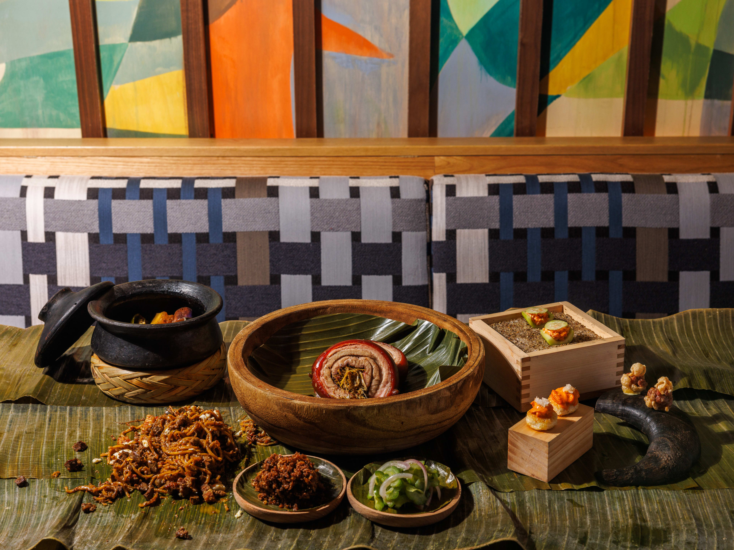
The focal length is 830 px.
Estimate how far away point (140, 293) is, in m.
1.21
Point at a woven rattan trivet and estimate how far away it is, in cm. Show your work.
Pixel: (158, 380)
Endpoints: (97, 386), (223, 375)
Size in pixels = √((223 − 97)² + (386 − 375)²) = 126 px
Real size ≈ 17.1 cm
Depth = focal length × real size / size in pixels = 830 × 17.1 / 126 = 112.6 cm
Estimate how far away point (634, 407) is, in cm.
108.1
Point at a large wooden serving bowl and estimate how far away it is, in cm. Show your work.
Pixel: (354, 414)
Endpoints: (233, 386), (478, 390)
Size in pixels = √((478 − 233)² + (390 − 386)²) = 245 px
Real size ≈ 28.4 cm
Depth = focal length × real size / size in pixels = 830 × 28.4 / 245 = 96.2 cm
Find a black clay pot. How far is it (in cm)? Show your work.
Pixel: (155, 336)
Endpoints: (95, 329), (215, 320)
Size in pixels = √((215 − 95)² + (329 − 320)²) = 120 px
Real size ≈ 16.3 cm
Depth = focal length × real size / size in pixels = 830 × 16.3 / 120 = 112.7 cm
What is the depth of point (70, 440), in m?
1.06
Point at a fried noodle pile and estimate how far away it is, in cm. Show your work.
Pixel: (169, 458)
Endpoints: (66, 490), (233, 438)
Size in pixels = √((233 − 66)² + (490 − 438)²) = 175 px
Real size ≈ 20.8 cm
Depth = focal length × real size / size in pixels = 830 × 20.8 / 175 = 98.7 cm
